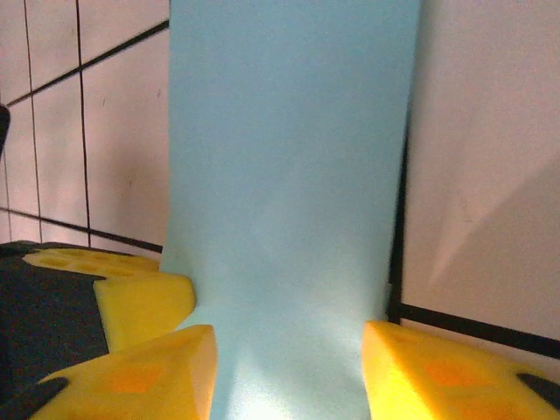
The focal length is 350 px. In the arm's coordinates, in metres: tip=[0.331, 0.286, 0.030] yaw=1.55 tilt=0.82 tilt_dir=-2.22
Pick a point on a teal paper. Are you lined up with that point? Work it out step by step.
Teal paper: pixel (289, 91)
Spot straight below the gripper: (324, 323)
Error right in the picture ~ -0.009 m
Error up in the picture ~ 0.072 m
Picture right, in the arm's axes = (cos(yaw), sin(yaw)) = (cos(1.55), sin(1.55)) = (0.021, 1.000)
Picture up, in the arm's axes = (-sin(yaw), cos(yaw)) = (-1.000, 0.021)
Move = error right * picture right + error up * picture up = -0.009 * (0.021, 1.000) + 0.072 * (-1.000, 0.021) = (-0.072, -0.007) m
New position = tip + move = (0.331, 0.286) + (-0.072, -0.007) = (0.259, 0.279) m
Length of the move = sqrt((-0.072)**2 + (-0.007)**2) = 0.072 m
Lined up (within 0.02 m)? 0.072 >= 0.02, so no
